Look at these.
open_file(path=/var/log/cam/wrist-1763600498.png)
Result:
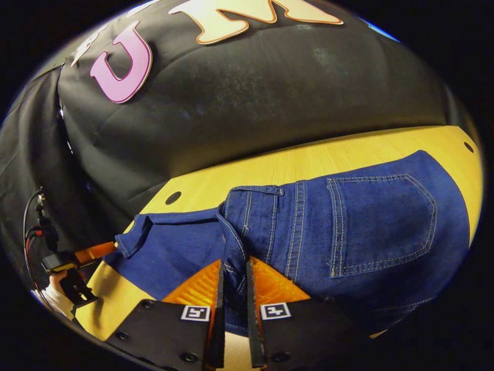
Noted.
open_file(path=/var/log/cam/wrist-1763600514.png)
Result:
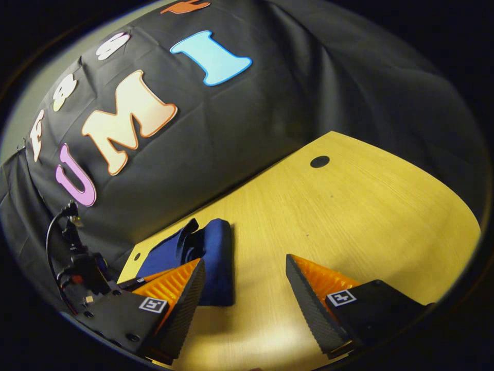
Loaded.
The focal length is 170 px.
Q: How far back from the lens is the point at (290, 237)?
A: 28.3 centimeters.
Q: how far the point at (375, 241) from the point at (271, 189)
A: 30.5 centimeters.
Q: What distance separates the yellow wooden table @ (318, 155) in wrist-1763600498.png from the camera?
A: 27.4 centimeters.
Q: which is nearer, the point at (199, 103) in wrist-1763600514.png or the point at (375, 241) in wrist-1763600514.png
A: The point at (375, 241) in wrist-1763600514.png.
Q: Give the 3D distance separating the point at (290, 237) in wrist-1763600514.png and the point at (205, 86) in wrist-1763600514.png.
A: 44.8 centimeters.
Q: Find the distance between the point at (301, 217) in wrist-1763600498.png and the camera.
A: 15.0 centimeters.
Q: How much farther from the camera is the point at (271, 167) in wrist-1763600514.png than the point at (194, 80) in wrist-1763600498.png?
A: 27.0 centimeters.
